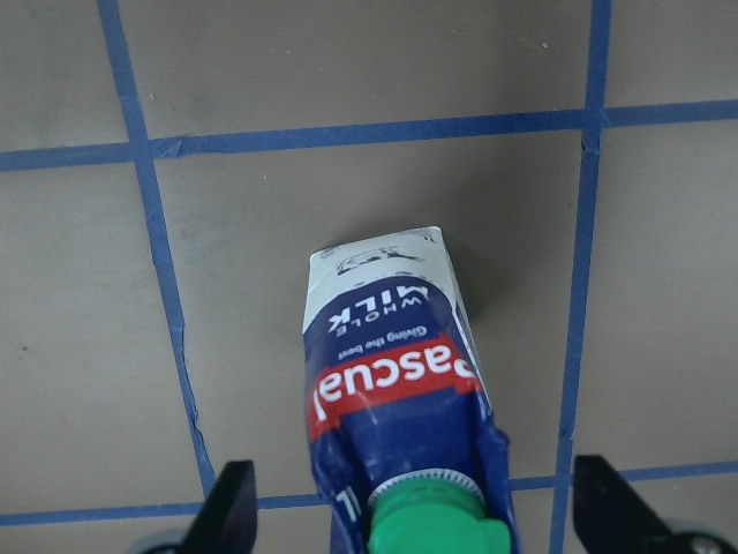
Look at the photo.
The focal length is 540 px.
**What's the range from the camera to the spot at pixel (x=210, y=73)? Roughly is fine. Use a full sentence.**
The range from the camera to the spot at pixel (x=210, y=73) is 0.27m.

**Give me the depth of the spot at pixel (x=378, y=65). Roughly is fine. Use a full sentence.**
The image puts the spot at pixel (x=378, y=65) at a depth of 0.27m.

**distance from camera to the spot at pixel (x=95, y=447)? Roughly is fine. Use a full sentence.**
The estimated depth of the spot at pixel (x=95, y=447) from the camera is 0.35m.

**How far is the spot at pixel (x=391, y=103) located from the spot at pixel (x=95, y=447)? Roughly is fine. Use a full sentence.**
The distance of the spot at pixel (x=391, y=103) from the spot at pixel (x=95, y=447) is about 0.28m.

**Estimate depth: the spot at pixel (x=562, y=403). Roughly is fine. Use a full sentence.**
The spot at pixel (x=562, y=403) has a depth from the camera of 0.34m.

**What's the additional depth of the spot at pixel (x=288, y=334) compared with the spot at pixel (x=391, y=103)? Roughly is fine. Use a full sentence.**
Taking the spot at pixel (x=391, y=103) as the reference, the spot at pixel (x=288, y=334) is farther away by 0.05m.

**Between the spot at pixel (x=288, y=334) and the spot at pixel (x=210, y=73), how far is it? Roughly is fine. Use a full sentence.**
The vector from the spot at pixel (x=210, y=73) to the spot at pixel (x=288, y=334) has a length of 0.15m.

